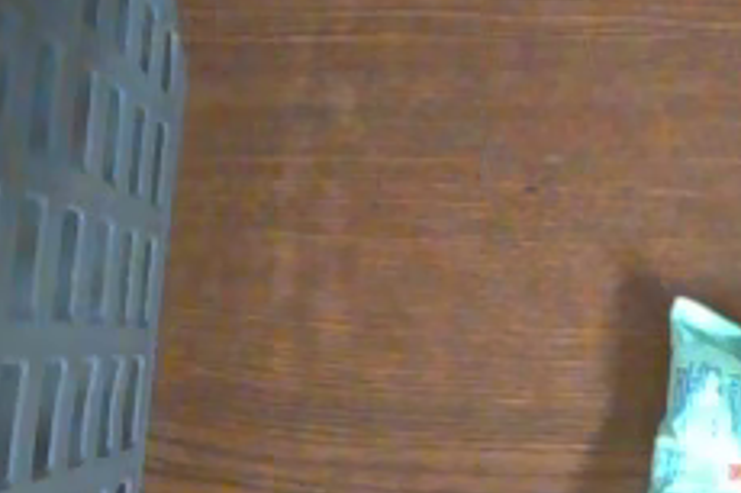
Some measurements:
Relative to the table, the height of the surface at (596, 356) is 0cm.
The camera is 36cm above the table.
